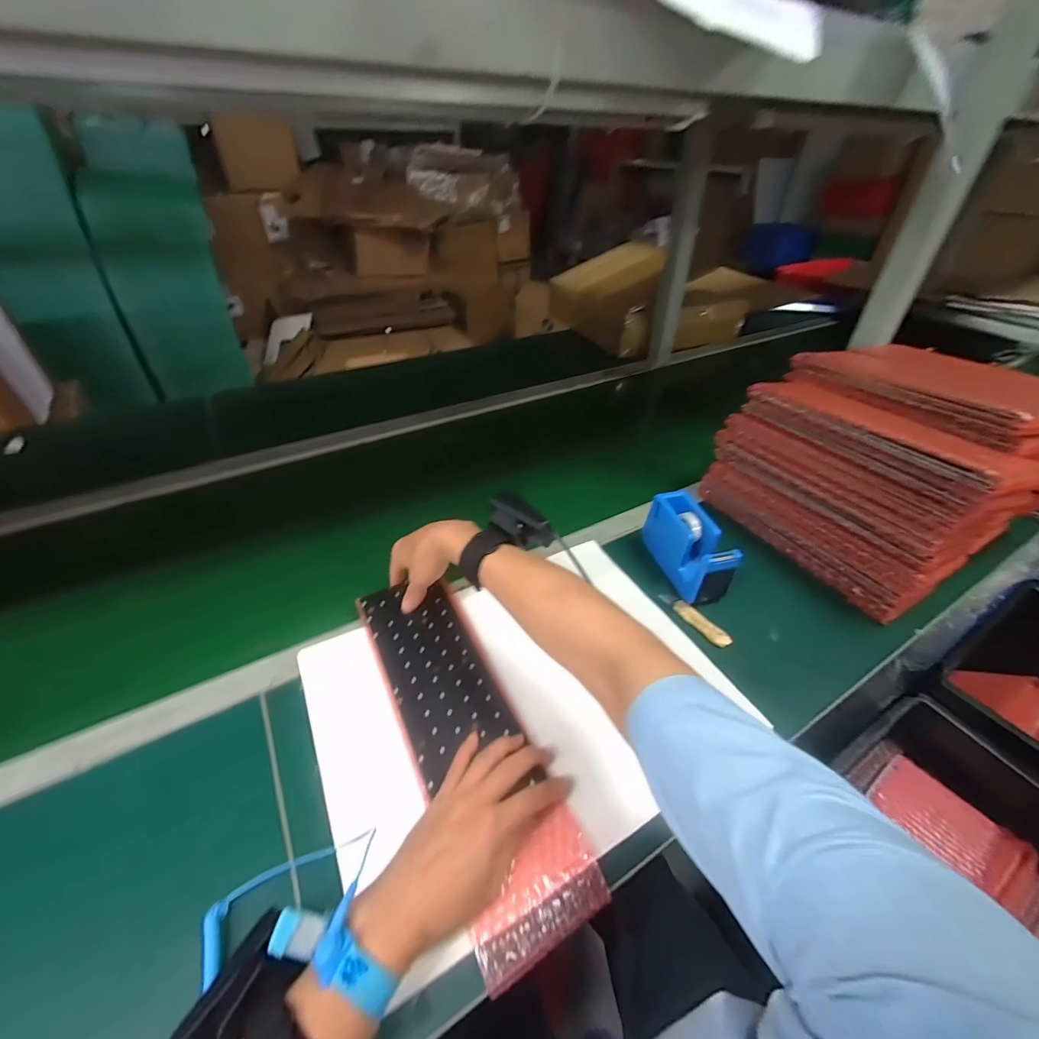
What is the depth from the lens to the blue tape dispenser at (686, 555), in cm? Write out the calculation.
Edges: (650, 505), (726, 593)
Actual size across the view ≈ 14.4 cm
Size in pixels = sqrt((726 - 650)^2 + (593 - 505)^2) = 116 px
Focal length ≈ 450 px
Distance = focal length * actual size / size in pixels = 450 * 14.4 / 116 = 55.9 cm
